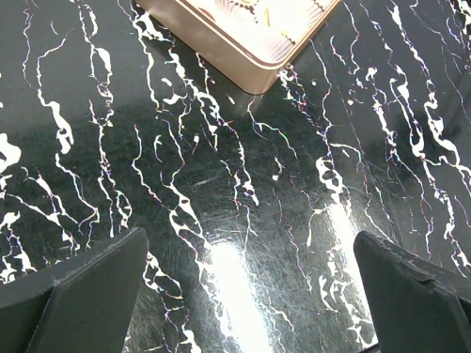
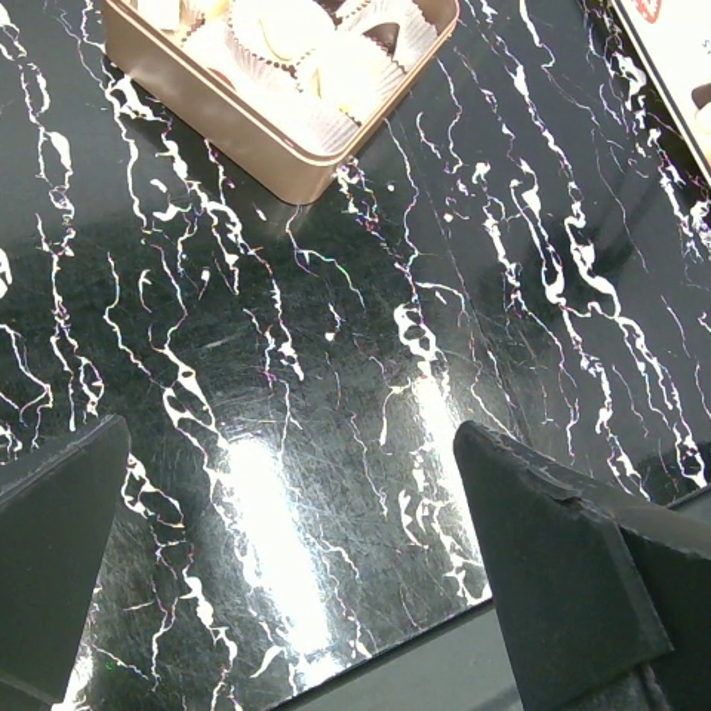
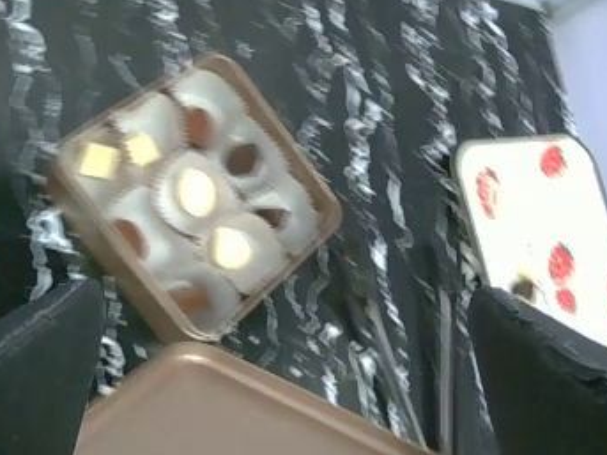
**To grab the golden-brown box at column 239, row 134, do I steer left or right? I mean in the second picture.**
left

